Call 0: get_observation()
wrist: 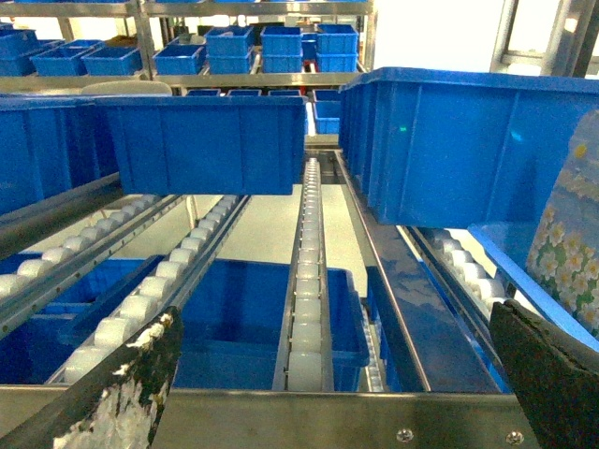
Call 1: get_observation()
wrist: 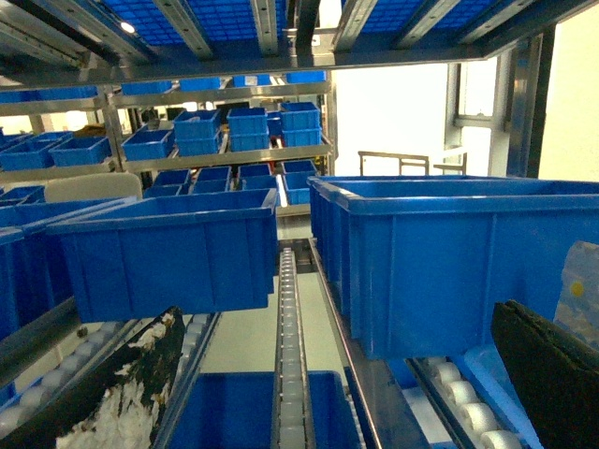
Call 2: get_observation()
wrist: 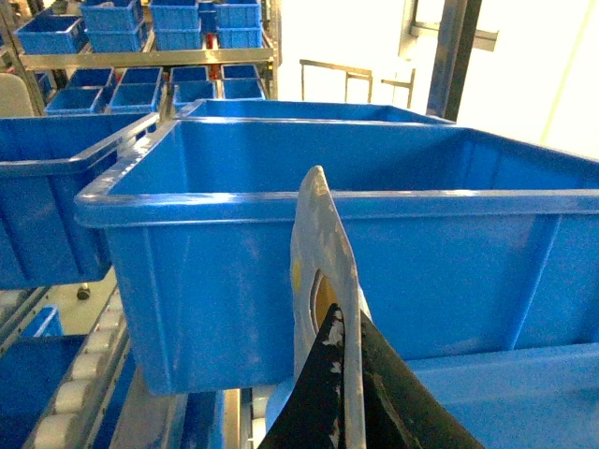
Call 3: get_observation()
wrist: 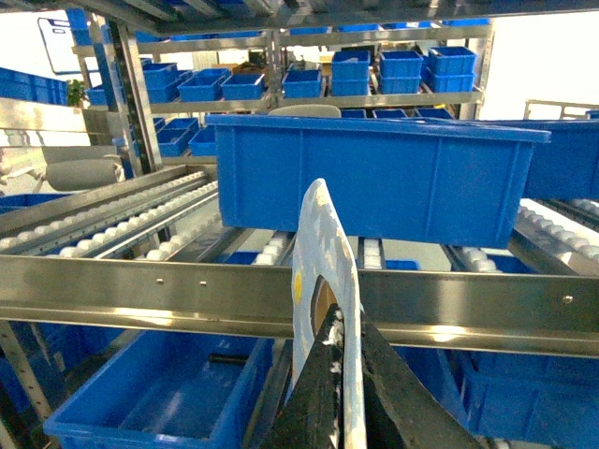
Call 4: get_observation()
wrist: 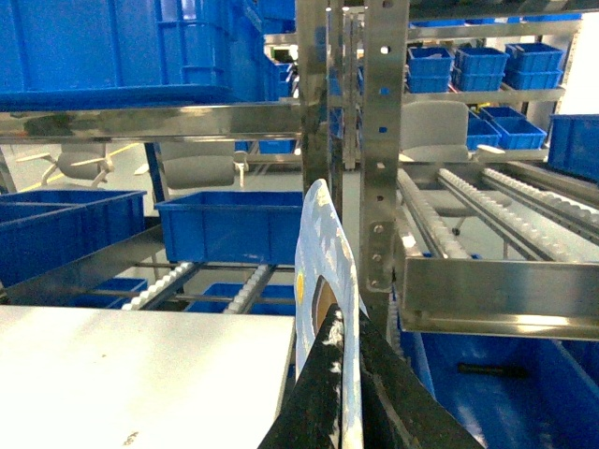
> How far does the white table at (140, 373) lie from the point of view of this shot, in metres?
0.543 m
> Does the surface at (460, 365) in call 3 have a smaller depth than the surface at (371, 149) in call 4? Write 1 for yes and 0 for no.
0
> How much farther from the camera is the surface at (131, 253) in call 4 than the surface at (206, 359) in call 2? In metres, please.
0.918 m
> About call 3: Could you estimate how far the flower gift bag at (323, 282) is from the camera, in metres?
0.129 m
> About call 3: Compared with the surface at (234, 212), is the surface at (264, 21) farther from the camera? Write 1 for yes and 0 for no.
1
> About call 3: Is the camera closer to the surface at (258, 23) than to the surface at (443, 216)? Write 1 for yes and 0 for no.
0
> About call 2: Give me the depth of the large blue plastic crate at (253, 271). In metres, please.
0.264 m
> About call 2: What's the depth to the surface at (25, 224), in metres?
0.464 m
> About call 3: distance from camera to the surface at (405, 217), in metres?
0.569 m
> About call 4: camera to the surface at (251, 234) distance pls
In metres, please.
1.053 m
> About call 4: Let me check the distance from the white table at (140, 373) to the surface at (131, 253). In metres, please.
0.756 m
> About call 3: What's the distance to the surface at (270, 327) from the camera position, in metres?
0.502 m
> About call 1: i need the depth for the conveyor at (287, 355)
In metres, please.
0.487 m
